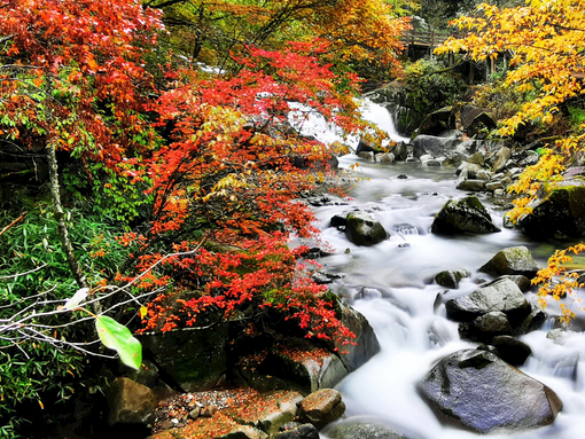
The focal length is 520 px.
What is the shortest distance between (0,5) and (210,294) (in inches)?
155

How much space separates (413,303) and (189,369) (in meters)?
4.09

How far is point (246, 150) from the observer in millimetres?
6846

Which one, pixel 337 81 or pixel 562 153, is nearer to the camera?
pixel 562 153

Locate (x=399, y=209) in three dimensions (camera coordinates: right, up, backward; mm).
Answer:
(3030, 315, -14231)

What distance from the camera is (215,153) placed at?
649 cm

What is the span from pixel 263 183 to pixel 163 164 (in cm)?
119

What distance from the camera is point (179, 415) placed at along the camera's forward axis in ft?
22.2

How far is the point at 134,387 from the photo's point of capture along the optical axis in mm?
6648

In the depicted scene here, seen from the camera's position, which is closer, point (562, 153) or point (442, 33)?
point (562, 153)

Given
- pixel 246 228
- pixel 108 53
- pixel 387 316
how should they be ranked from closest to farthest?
pixel 108 53 → pixel 246 228 → pixel 387 316

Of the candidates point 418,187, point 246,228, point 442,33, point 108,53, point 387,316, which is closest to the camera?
point 108,53

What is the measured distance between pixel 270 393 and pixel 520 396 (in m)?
3.30

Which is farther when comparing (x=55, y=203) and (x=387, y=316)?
(x=387, y=316)

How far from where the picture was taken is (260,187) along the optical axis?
270 inches

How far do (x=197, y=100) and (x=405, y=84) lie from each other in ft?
59.7

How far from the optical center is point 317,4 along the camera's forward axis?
9040 mm

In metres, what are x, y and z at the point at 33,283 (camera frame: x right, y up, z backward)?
(-2.80, -0.66, -6.76)

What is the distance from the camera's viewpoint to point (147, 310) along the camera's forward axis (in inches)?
265

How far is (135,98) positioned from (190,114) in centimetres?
106

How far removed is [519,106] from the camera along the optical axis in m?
17.5

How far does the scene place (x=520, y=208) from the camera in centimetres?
677

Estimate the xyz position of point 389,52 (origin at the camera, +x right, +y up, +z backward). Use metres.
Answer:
(2.05, 3.55, -10.49)
